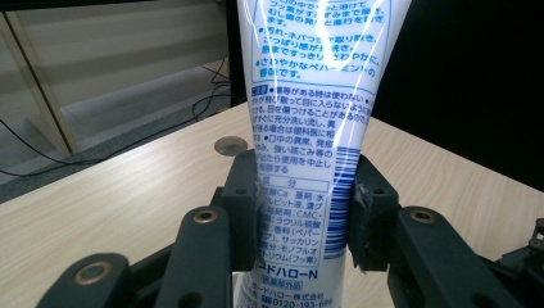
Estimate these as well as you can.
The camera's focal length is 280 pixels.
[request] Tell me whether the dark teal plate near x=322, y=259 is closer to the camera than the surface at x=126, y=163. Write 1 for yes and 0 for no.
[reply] not in frame
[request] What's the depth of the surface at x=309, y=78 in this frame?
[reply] 7.6cm
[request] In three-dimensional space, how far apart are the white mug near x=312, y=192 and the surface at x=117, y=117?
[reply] no white mug in view
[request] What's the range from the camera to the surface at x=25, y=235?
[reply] 27.4cm
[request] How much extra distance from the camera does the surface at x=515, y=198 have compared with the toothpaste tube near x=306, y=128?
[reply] 30.1cm
